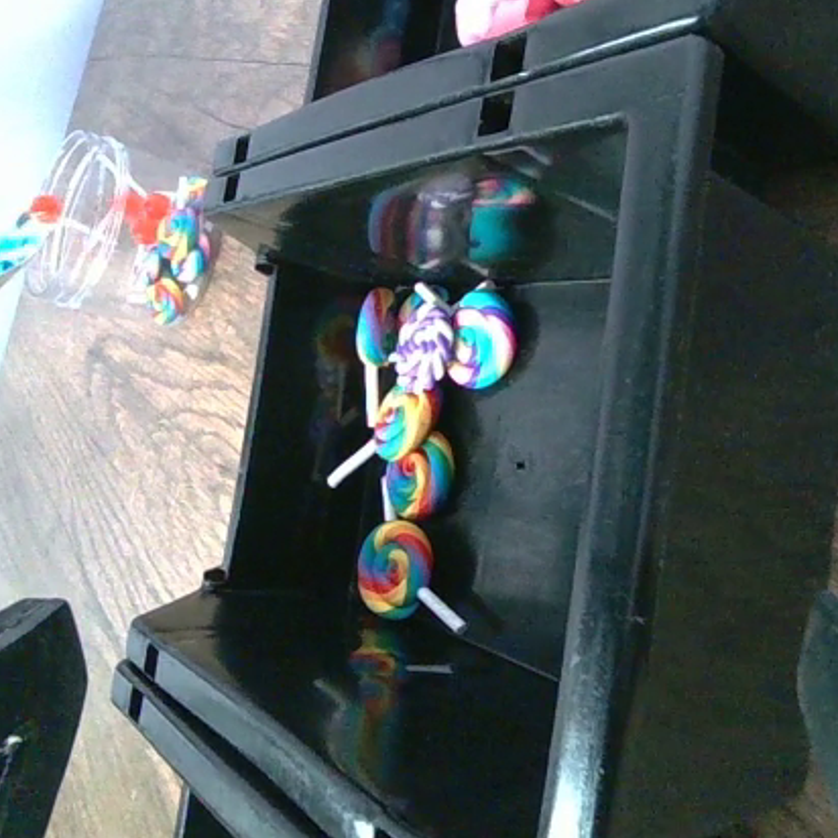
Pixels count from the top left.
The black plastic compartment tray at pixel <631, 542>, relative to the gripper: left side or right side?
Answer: right
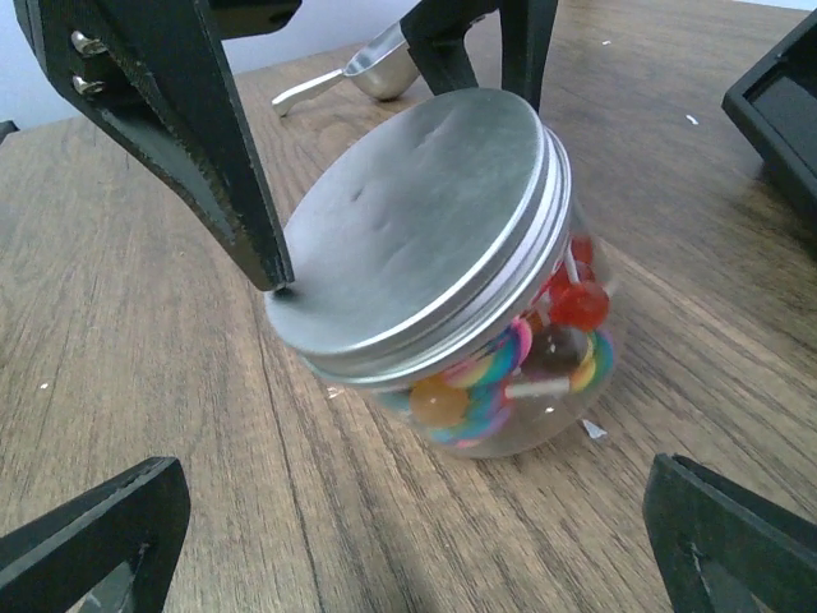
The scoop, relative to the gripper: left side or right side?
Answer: left
